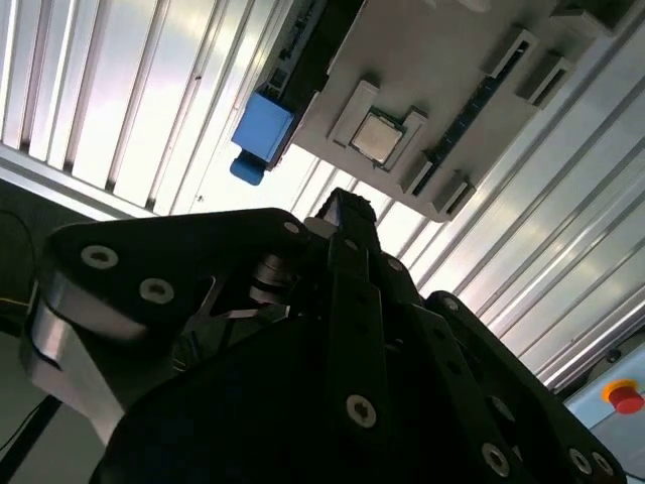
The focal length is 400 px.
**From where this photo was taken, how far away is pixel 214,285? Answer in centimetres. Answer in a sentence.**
Pixel 214,285 is at a depth of 9.8 centimetres.

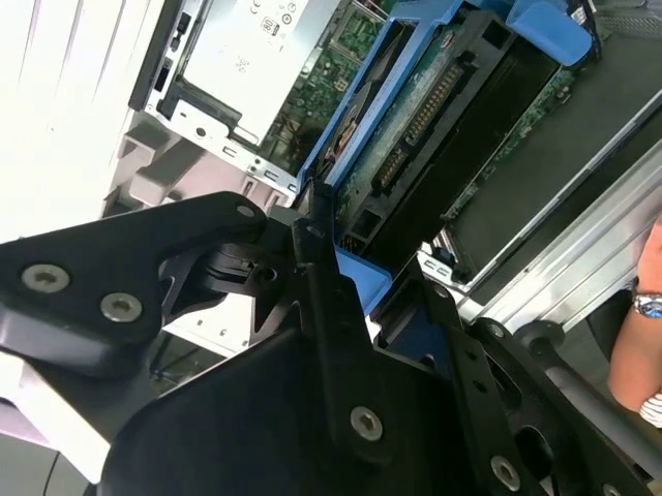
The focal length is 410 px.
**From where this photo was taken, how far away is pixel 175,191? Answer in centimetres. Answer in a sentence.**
Pixel 175,191 is at a depth of 52.8 centimetres.

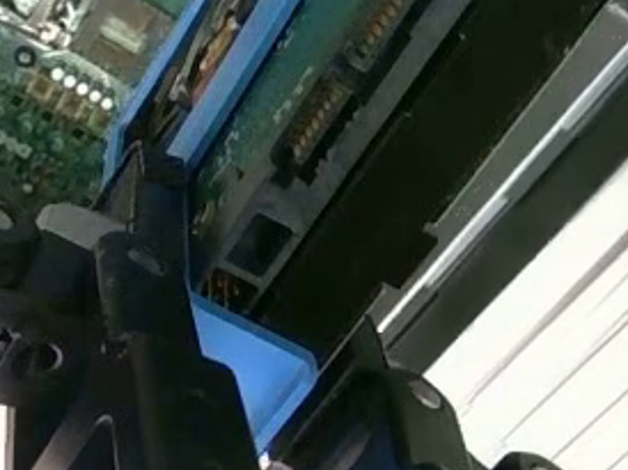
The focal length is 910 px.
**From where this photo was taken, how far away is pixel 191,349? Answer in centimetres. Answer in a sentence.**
Pixel 191,349 is at a depth of 10.5 centimetres.

